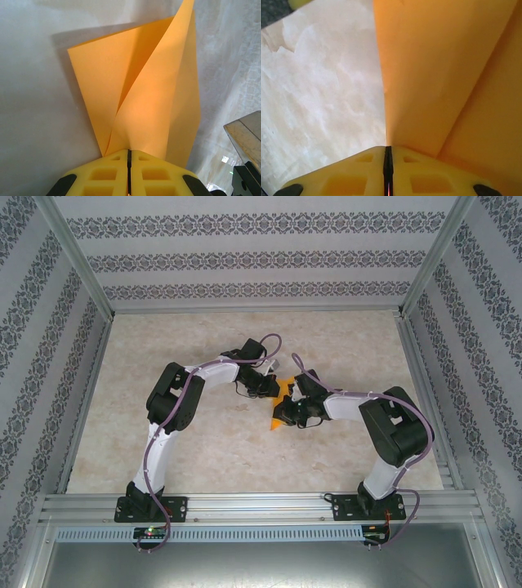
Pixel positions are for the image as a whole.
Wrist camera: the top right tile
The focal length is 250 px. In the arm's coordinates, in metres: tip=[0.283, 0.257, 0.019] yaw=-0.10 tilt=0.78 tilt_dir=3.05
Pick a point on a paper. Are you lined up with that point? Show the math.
Paper: pixel (469, 37)
Where the gripper would land if it went straight down: (403, 147)
Gap right in the image ≈ 0.020 m
Gap up in the image ≈ 0.051 m
Image right, in the arm's axes = (cos(yaw), sin(yaw)) = (cos(-0.10), sin(-0.10)) = (0.995, -0.100)
Image up, in the arm's axes = (-sin(yaw), cos(yaw)) = (0.100, 0.995)
Move = gap right × image right + gap up × image up = 0.020 × (0.995, -0.100) + 0.051 × (0.100, 0.995) = (0.025, 0.049) m
Target = tip + move = (0.283, 0.257) + (0.025, 0.049) = (0.308, 0.306) m
Distance to move = √(0.025² + 0.049²) = 0.055 m
Lined up (within 0.02 m)? 0.055 ≥ 0.02, so no
